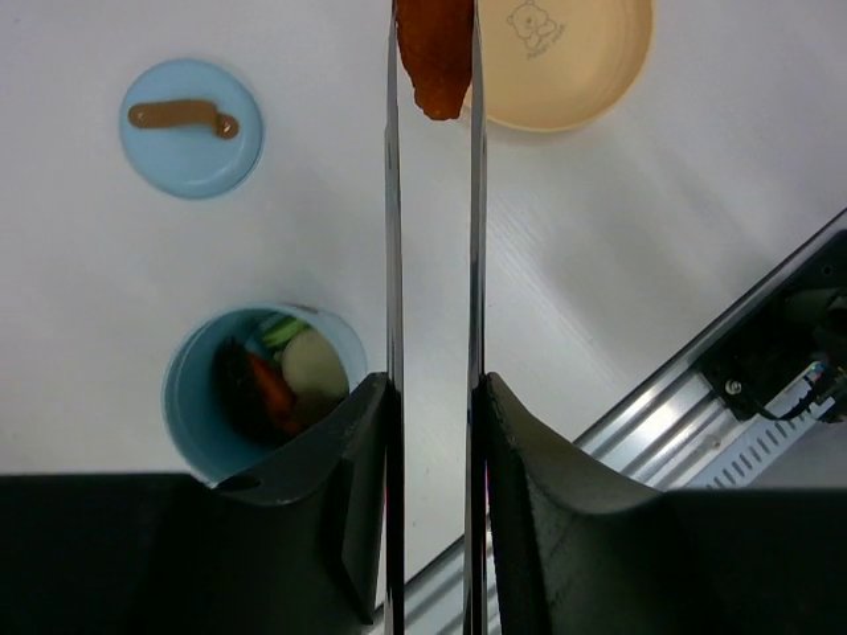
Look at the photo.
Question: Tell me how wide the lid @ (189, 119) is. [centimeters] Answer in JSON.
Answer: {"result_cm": 10.6}

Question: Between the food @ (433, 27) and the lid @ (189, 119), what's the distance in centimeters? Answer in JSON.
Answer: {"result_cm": 28.2}

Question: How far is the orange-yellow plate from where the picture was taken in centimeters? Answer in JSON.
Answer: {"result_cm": 45.0}

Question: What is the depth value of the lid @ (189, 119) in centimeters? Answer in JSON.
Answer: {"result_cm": 39.3}

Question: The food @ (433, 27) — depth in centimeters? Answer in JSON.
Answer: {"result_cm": 18.6}

